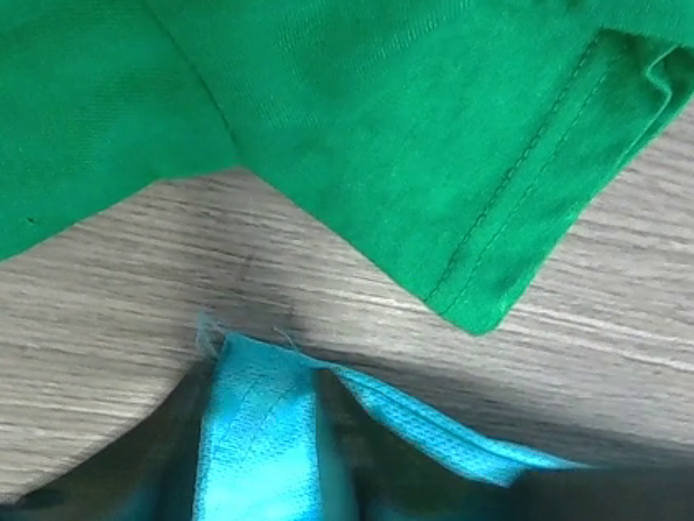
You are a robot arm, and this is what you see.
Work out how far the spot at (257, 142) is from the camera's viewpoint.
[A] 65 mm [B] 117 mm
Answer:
B
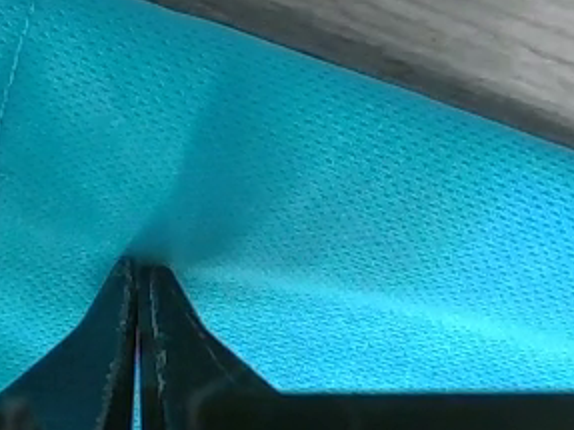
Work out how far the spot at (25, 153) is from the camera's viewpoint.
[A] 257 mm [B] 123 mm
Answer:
B
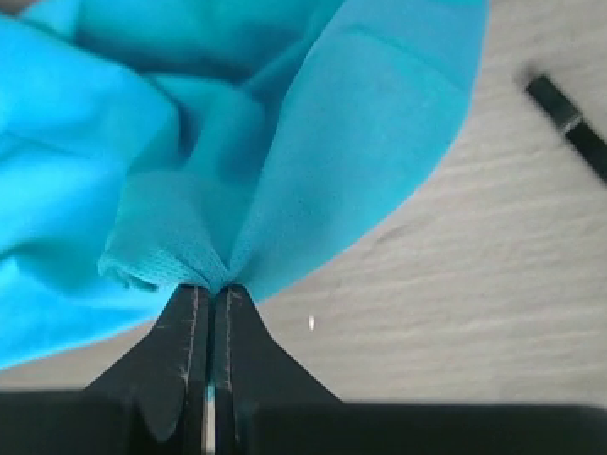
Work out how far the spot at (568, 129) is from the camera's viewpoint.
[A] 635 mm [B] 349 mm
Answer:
B
